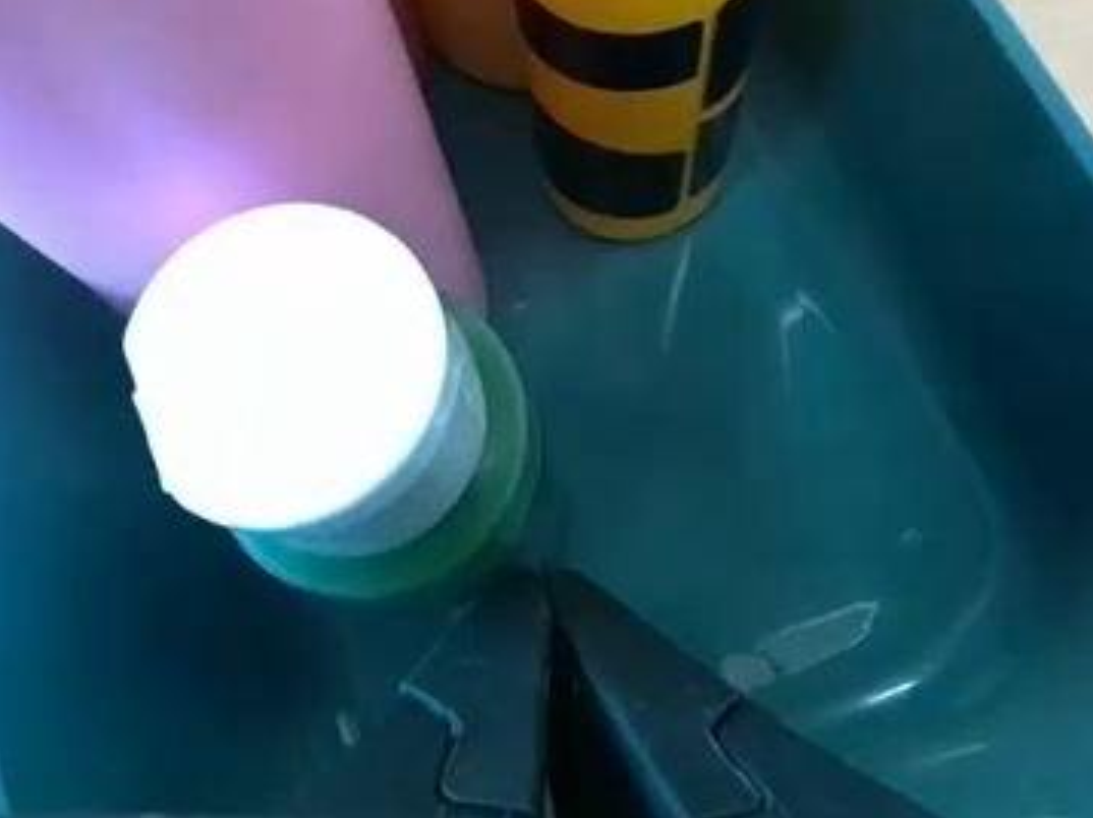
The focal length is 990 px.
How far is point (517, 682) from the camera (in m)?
0.07
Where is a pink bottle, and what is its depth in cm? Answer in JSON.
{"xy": [68, 77], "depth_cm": 7.4}
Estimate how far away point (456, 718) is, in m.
0.07
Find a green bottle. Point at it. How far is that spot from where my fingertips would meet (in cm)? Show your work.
Where the fingertips would meet: pixel (531, 623), depth ≈ 11.0 cm
Green bottle: pixel (343, 444), depth ≈ 7.5 cm
Ahead = object depth - fingertip depth = 7.5 - 11.0 = -3.5 cm
Right of the fingertips ≈ -1.7 cm
Down from the fingertips ≈ -2.0 cm
Distance = √(ahead² + right² + down²) = √((-3.5)² + (-1.7)² + (-2.0)²) = 4.4 cm
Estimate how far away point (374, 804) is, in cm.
5.9
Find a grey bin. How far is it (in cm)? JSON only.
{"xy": [1045, 352], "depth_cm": 13.7}
